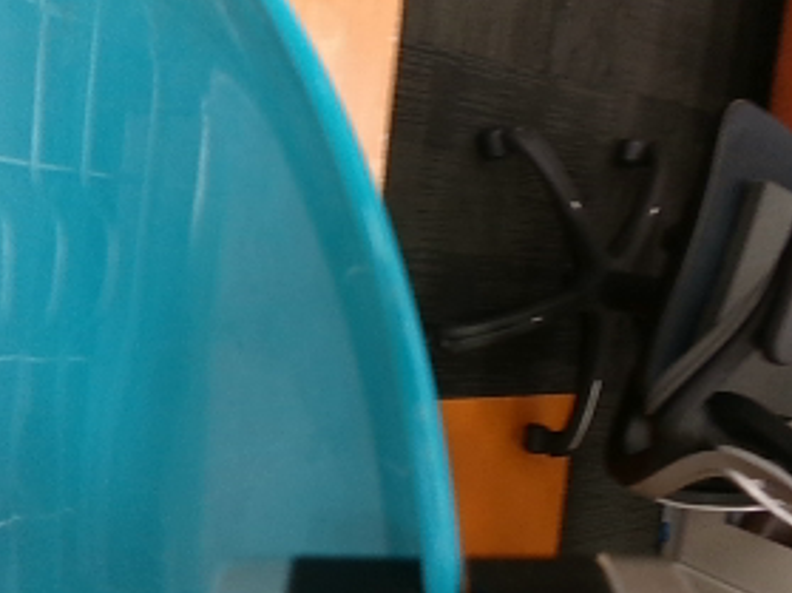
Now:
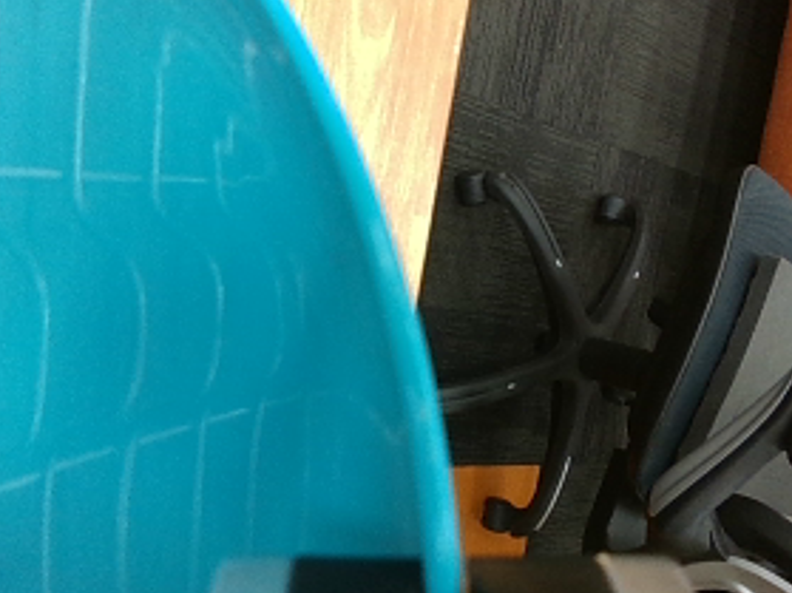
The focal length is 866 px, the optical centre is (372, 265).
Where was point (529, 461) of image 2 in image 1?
[564, 389]
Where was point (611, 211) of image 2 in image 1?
[630, 154]
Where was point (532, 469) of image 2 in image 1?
[567, 397]
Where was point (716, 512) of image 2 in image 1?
[705, 406]
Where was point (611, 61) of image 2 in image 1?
[623, 12]
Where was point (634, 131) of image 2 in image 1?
[650, 77]
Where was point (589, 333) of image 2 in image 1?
[608, 267]
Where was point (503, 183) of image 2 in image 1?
[521, 136]
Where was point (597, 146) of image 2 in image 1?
[615, 93]
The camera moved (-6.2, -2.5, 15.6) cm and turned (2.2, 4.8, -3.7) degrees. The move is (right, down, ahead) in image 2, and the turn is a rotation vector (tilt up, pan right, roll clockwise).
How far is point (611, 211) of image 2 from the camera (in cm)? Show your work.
Match in image 1: (630, 154)
Lens distortion: small
With the camera's turn undone = (630, 154) rotated by (-2.2, -4.8, 3.7) degrees = (557, 204)
Parallax in x = 557 - 611 = -54 px
Pixels from centre = 557 - 372 = 185 px
Depth = (focal length × move right - pixels from centre × move ahead) / parallax = (866 × (-6.2) - 185 × 15.6) / (-54) = (-5369.2 - 2886) / (-54) = -8255.2 / (-54) = 152.9 cm
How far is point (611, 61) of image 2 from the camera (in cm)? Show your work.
Match in image 1: (623, 12)
Lens distortion: small
With the camera's turn undone = (623, 12) rotated by (-2.2, -4.8, 3.7) degrees = (558, 66)
Parallax in x = 558 - 611 = -53 px
Pixels from centre = 558 - 372 = 186 px
Depth = (focal length × move right - pixels from centre × move ahead) / parallax = (866 × (-6.2) - 186 × 15.6) / (-53) = (-5369.2 - 2901.6) / (-53) = -8270.8 / (-53) = 156.1 cm
